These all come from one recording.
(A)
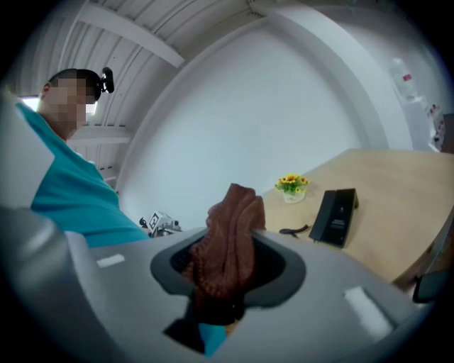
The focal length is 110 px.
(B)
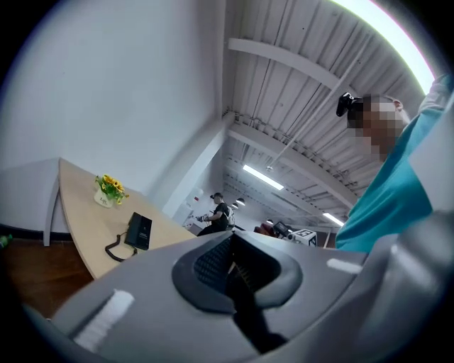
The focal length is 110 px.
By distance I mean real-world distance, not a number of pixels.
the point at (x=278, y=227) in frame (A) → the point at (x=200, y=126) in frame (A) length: 1233 millimetres
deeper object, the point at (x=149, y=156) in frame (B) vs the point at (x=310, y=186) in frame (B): The point at (x=310, y=186) in frame (B)
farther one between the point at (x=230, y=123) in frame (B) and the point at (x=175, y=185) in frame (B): The point at (x=230, y=123) in frame (B)
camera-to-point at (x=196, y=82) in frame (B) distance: 1025 millimetres
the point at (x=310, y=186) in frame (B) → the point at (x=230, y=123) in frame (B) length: 3123 millimetres
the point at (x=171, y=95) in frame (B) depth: 857 millimetres
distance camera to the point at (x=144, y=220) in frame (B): 402 millimetres
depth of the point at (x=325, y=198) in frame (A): 315 millimetres
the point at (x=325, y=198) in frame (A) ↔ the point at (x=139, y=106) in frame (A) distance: 2496 millimetres
